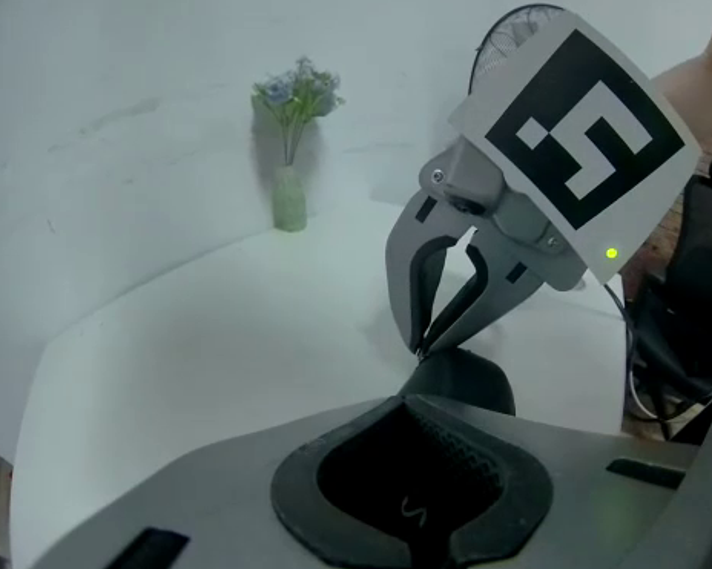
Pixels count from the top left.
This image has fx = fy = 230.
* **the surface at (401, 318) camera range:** 0.159m
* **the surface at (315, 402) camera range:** 0.173m
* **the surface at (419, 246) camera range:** 0.134m
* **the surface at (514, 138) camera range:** 0.064m
